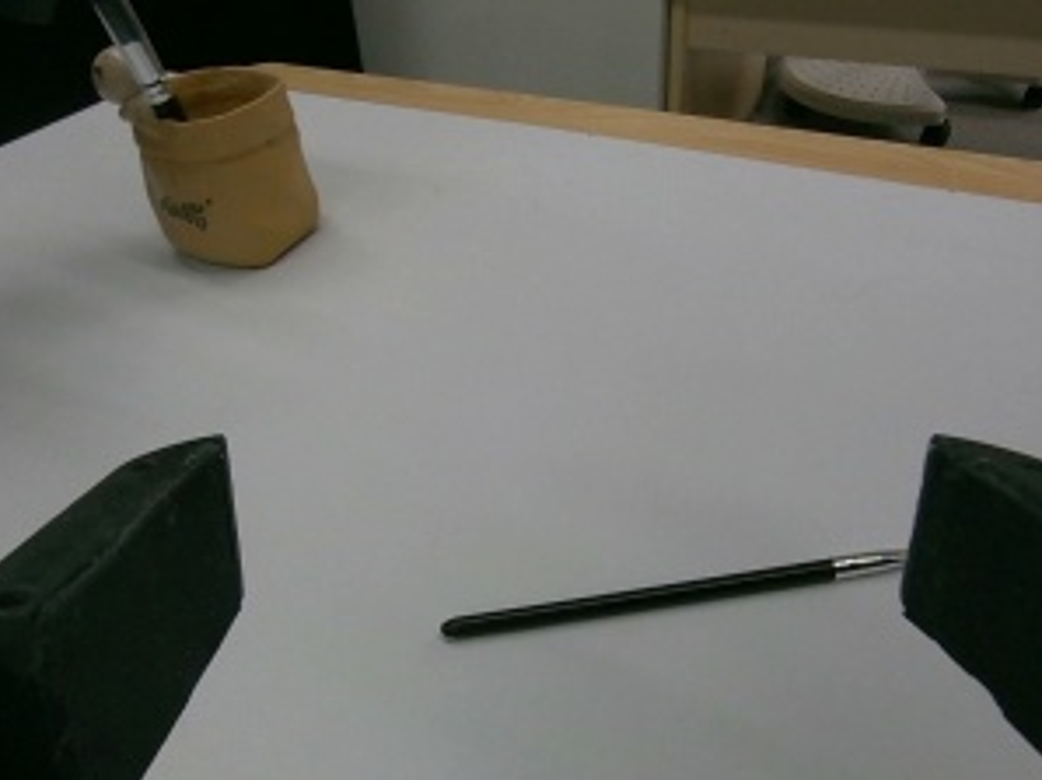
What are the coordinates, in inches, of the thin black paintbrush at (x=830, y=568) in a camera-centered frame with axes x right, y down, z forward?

(3.8, 1.7, 8.6)

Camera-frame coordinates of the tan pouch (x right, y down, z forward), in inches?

(-5.0, -4.1, 14.1)

